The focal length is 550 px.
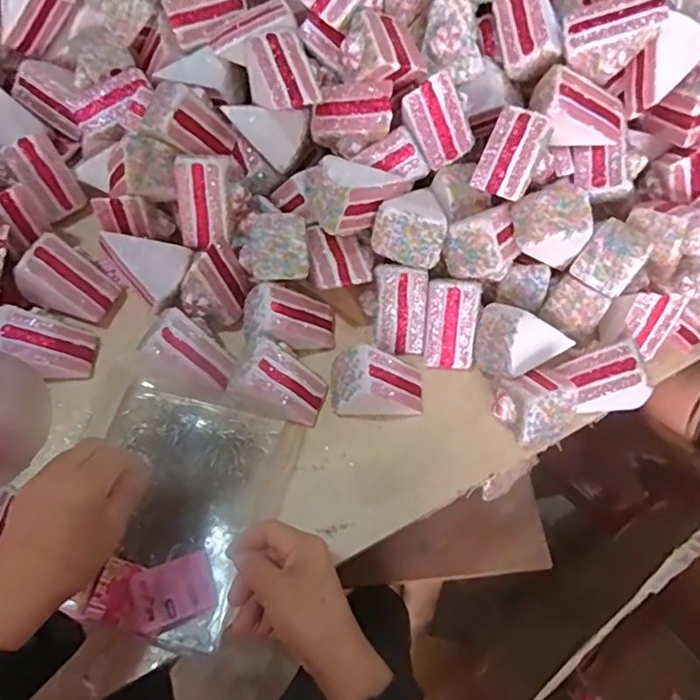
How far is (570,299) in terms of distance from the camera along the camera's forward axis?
558 millimetres

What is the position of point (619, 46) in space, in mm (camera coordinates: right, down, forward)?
(262, -294, 533)

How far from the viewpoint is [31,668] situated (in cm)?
37.6

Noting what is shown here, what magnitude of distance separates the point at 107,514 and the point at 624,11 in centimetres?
63.5

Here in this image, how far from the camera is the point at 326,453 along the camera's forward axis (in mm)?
531

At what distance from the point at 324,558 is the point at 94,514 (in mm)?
161

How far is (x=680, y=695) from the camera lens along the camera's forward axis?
1183 mm

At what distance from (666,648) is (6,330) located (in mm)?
1324

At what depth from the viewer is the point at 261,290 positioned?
0.529 meters

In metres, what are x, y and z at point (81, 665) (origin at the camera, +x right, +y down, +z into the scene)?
(-0.219, 0.257, 0.449)

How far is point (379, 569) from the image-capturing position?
30.39 inches

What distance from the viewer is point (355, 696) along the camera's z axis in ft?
1.133

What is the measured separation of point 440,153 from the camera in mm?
550

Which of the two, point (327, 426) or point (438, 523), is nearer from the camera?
point (327, 426)

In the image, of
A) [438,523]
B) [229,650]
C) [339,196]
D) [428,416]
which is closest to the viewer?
[339,196]

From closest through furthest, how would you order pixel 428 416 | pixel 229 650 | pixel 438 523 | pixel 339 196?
pixel 339 196 < pixel 428 416 < pixel 438 523 < pixel 229 650

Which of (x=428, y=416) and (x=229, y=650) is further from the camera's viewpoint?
(x=229, y=650)

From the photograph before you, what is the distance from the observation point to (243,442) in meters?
0.527

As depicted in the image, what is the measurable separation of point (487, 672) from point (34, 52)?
1062mm

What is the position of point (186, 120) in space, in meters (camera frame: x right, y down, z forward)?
(-0.162, -0.229, 0.547)

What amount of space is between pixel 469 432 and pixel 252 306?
9.79 inches

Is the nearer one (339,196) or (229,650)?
(339,196)

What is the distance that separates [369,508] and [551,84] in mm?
444
